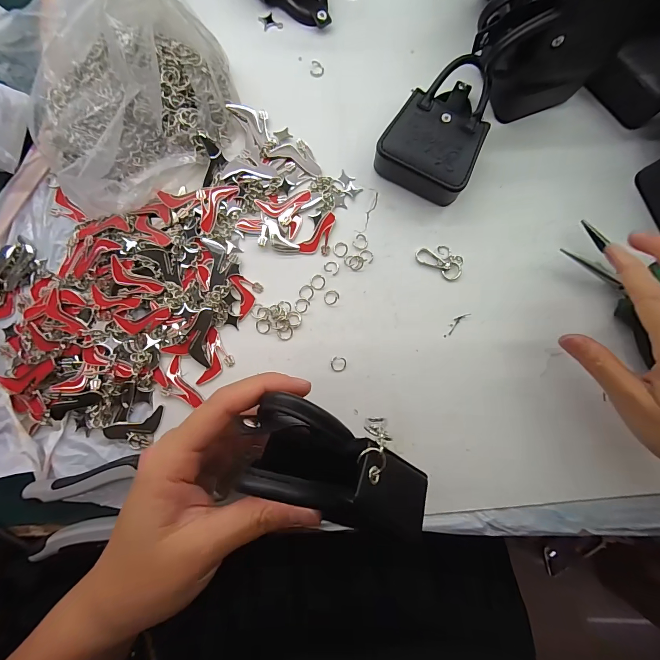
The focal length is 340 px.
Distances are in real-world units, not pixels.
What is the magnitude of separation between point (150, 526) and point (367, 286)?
212 millimetres

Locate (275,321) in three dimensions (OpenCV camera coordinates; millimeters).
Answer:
(-45, -8, 277)

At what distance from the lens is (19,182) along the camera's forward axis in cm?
27.8

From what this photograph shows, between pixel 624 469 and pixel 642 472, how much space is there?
11 mm

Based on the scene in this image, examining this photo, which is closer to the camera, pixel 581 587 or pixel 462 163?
pixel 462 163

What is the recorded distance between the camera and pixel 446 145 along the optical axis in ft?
0.843

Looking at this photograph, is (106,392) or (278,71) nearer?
(106,392)

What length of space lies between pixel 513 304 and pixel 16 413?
16.14 inches

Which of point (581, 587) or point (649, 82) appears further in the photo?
point (581, 587)

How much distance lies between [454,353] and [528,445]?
0.305 ft

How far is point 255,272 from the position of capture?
11.08 inches

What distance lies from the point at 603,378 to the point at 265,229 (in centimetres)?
26.9

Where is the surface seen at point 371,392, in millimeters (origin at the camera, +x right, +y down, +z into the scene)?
(33, 50, 276)

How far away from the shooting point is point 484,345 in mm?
280

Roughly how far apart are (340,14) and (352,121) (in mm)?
109

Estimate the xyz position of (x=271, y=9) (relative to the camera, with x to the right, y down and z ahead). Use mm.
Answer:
(-54, -298, 300)

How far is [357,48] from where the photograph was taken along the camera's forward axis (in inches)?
11.96

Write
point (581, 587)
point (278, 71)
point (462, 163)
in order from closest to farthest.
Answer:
1. point (462, 163)
2. point (278, 71)
3. point (581, 587)

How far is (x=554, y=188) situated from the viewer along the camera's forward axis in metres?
0.300

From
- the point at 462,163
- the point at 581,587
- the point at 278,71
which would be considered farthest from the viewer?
the point at 581,587

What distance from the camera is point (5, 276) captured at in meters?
0.274

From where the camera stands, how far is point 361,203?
290 mm

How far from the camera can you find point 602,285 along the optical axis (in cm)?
27.4
